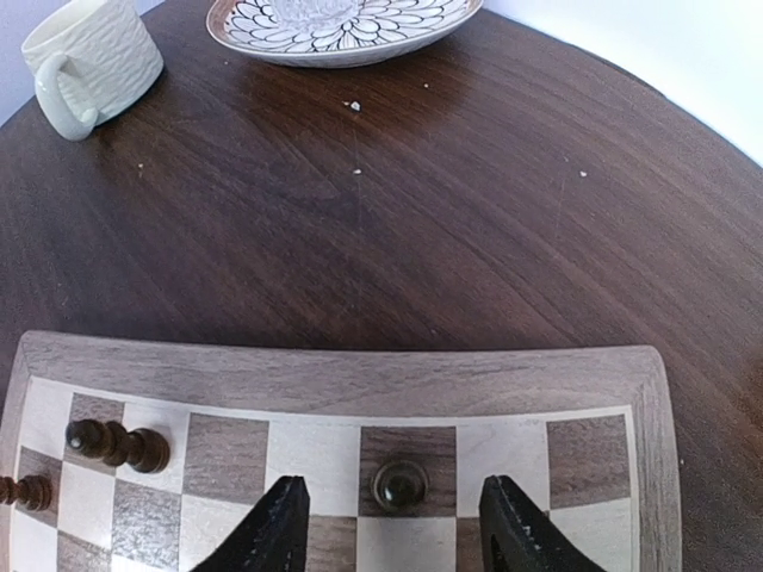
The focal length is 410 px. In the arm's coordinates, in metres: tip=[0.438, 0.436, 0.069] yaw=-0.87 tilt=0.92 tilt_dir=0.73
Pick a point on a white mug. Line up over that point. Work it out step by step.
White mug: pixel (93, 58)
Going straight down, the gripper lands at: (396, 497)
Offset right in the image ≈ -0.203 m
Offset up in the image ≈ 0.238 m
Image right, in the arm's axes = (cos(yaw), sin(yaw)) = (cos(-0.87), sin(-0.87)) = (0.645, -0.764)
Image up, in the arm's axes = (-sin(yaw), cos(yaw)) = (0.764, 0.645)
Move = offset right × image right + offset up × image up = -0.203 × (0.645, -0.764) + 0.238 × (0.764, 0.645) = (0.051, 0.309) m
Goal = tip + move = (0.438, 0.436) + (0.051, 0.309) = (0.489, 0.745) m
Length of the move = √(0.051² + 0.309²) = 0.313 m
Lined up already (within 0.02 m)? 0.313 ≥ 0.02, so no
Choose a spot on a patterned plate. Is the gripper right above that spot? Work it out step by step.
Patterned plate: pixel (388, 29)
Going straight down, the gripper lands at: (396, 497)
Offset right in the image ≈ 0.000 m
Offset up in the image ≈ 0.289 m
Image right, in the arm's axes = (cos(yaw), sin(yaw)) = (cos(-0.87), sin(-0.87)) = (0.645, -0.764)
Image up, in the arm's axes = (-sin(yaw), cos(yaw)) = (0.764, 0.645)
Move = offset right × image right + offset up × image up = 0.000 × (0.645, -0.764) + 0.289 × (0.764, 0.645) = (0.221, 0.186) m
Goal = tip + move = (0.438, 0.436) + (0.221, 0.186) = (0.659, 0.622) m
Length of the move = √(0.221² + 0.186²) = 0.289 m
Lined up (within 0.02 m)? 0.289 ≥ 0.02, so no
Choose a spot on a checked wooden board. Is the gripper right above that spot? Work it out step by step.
Checked wooden board: pixel (574, 422)
Going straight down, the gripper lands at: (396, 497)
Offset right in the image ≈ 0.060 m
Offset up in the image ≈ 0.020 m
Image right, in the arm's axes = (cos(yaw), sin(yaw)) = (cos(-0.87), sin(-0.87)) = (0.645, -0.764)
Image up, in the arm's axes = (-sin(yaw), cos(yaw)) = (0.764, 0.645)
Move = offset right × image right + offset up × image up = 0.060 × (0.645, -0.764) + 0.020 × (0.764, 0.645) = (0.054, -0.033) m
Goal = tip + move = (0.438, 0.436) + (0.054, -0.033) = (0.492, 0.403) m
Length of the move = √(0.054² + (-0.033)²) = 0.063 m
Lined up (within 0.02 m)? 0.063 ≥ 0.02, so no
